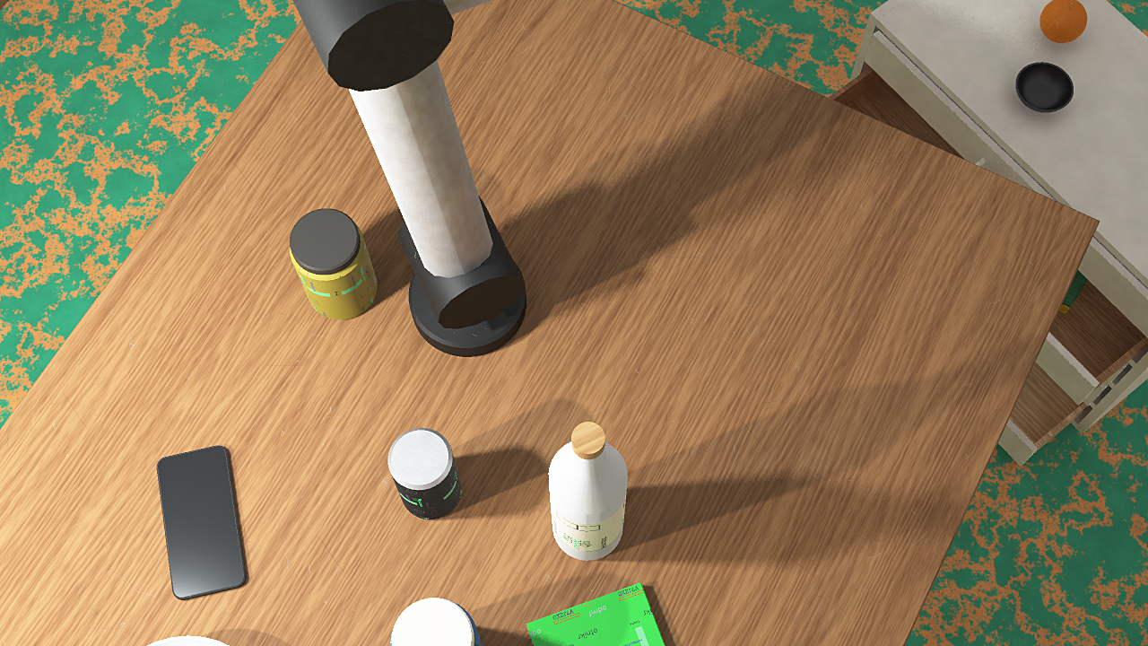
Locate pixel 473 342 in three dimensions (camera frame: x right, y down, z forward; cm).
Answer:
(-11.2, 2.1, 162.2)

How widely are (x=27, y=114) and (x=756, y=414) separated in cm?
170.5

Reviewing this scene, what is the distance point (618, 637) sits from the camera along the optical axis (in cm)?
151.6

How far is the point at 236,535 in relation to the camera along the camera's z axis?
1.567 meters

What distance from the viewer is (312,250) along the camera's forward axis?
5.113 ft

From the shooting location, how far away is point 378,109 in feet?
3.895

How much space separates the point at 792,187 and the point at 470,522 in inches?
21.64

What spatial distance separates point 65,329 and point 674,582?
4.687 feet

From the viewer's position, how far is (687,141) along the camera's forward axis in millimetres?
1759

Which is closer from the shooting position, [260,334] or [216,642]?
[216,642]

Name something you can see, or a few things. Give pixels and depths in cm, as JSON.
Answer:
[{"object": "phone", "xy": [201, 522], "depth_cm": 157.3}, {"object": "jar", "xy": [333, 264], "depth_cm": 155.2}]

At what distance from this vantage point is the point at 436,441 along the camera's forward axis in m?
1.486

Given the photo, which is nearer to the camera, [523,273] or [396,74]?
[396,74]

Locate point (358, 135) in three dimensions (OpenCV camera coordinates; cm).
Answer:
(-26.0, -22.6, 176.5)

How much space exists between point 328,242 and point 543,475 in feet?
1.121

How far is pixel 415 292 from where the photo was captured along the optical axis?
64.81 inches

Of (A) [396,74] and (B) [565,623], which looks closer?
(A) [396,74]

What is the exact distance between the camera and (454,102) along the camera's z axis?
1.782 m
